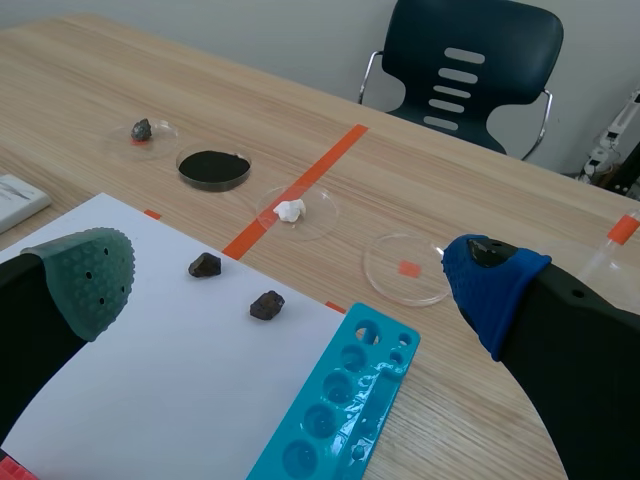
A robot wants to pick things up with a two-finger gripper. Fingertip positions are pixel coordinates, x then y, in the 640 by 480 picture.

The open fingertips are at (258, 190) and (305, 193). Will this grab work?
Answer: No

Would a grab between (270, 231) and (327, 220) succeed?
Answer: No

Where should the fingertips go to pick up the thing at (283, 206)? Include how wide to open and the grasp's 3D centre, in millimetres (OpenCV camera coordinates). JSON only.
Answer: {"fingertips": [[264, 212], [314, 215]], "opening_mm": 54, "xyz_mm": [-40, -26, 430]}

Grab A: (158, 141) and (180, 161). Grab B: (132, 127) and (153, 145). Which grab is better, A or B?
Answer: B

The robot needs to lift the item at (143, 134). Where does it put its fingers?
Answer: [[120, 130], [167, 142]]

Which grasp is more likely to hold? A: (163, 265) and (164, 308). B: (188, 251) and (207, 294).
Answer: B

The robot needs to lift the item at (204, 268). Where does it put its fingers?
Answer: [[180, 272], [228, 266]]

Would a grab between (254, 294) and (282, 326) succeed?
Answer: Yes

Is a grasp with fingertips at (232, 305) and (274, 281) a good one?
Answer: No

